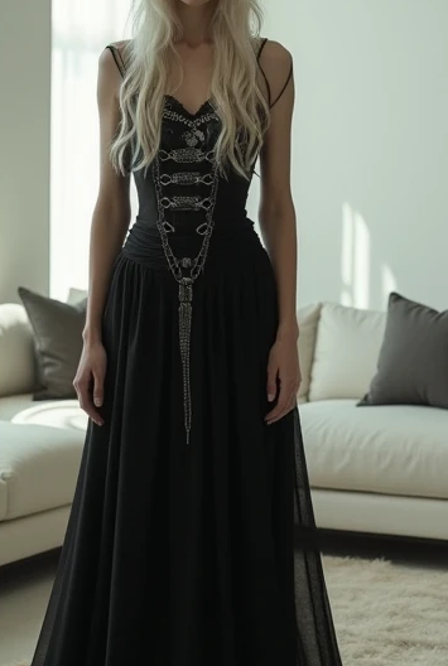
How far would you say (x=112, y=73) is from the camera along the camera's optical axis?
293 centimetres

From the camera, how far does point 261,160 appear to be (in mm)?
2961

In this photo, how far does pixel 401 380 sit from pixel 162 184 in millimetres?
2686

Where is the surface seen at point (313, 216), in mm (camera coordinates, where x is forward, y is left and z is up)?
(7622, -438, 571)

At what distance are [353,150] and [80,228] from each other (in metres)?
1.38

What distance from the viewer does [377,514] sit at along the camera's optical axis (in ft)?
16.7

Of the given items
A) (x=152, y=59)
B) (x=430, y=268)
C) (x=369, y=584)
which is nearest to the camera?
(x=152, y=59)

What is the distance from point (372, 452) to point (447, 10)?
292cm

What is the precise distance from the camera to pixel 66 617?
2.88 meters

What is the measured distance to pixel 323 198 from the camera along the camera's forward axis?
24.8 feet

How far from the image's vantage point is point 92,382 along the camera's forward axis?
115 inches

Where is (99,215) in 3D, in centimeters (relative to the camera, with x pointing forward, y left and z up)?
(295, 24, 22)

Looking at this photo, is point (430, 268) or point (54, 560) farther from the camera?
point (430, 268)

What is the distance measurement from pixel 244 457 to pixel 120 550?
0.91 feet

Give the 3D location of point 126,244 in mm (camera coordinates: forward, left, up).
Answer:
(2966, 185, 169)

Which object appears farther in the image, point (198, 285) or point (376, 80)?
point (376, 80)

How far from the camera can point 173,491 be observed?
2.86m

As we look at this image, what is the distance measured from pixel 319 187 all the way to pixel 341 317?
5.75 feet

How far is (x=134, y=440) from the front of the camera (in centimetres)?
285

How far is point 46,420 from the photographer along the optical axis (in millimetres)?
5284

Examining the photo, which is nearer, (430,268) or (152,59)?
(152,59)

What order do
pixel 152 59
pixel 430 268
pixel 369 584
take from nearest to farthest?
1. pixel 152 59
2. pixel 369 584
3. pixel 430 268

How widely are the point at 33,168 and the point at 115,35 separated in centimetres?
136
